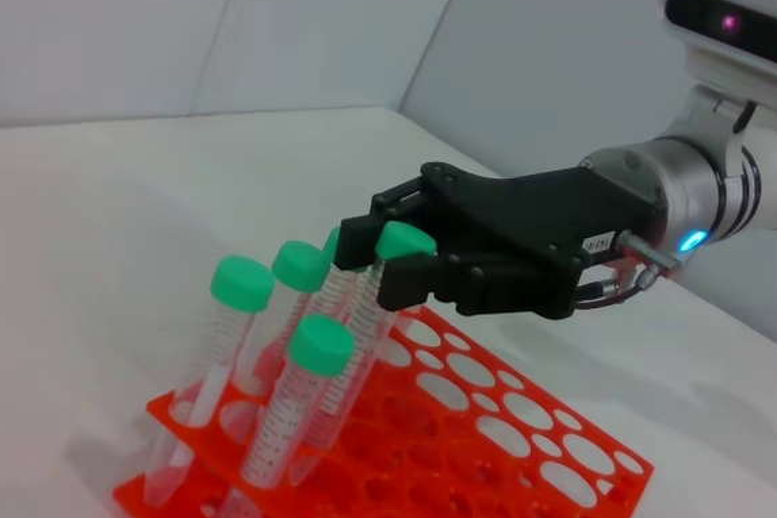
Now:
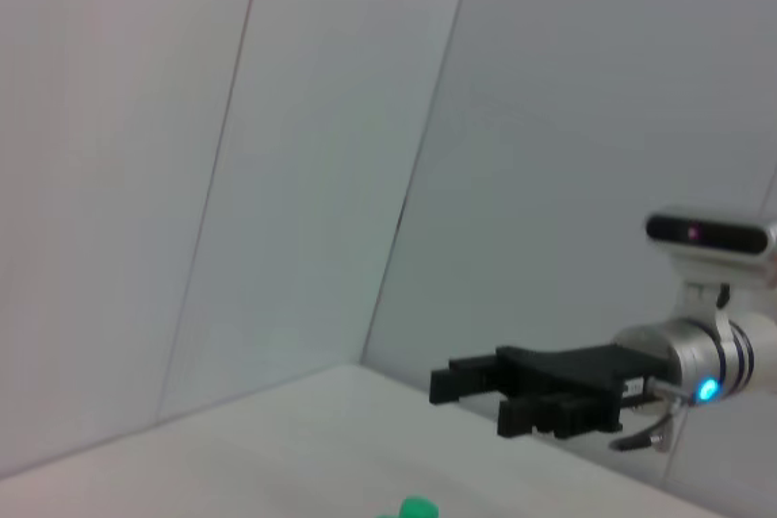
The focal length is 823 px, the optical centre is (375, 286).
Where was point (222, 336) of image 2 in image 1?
[265, 40]
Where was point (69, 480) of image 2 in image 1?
[98, 146]
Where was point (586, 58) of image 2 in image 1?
out of view
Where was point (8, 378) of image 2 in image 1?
[45, 20]
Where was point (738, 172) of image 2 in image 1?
out of view
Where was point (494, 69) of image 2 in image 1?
out of view
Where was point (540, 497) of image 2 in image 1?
hidden
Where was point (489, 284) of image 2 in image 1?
[549, 48]
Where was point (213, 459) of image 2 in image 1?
[241, 161]
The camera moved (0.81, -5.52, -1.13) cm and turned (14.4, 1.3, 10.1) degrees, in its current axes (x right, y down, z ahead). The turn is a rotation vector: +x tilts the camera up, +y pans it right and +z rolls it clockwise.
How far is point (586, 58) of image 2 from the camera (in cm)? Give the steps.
Same point in image 1: out of view, so can't triangulate
Estimated depth ≈ 95.6 cm
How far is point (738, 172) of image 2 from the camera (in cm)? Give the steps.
Same point in image 1: out of view, so can't triangulate
Estimated depth ≈ 89.5 cm
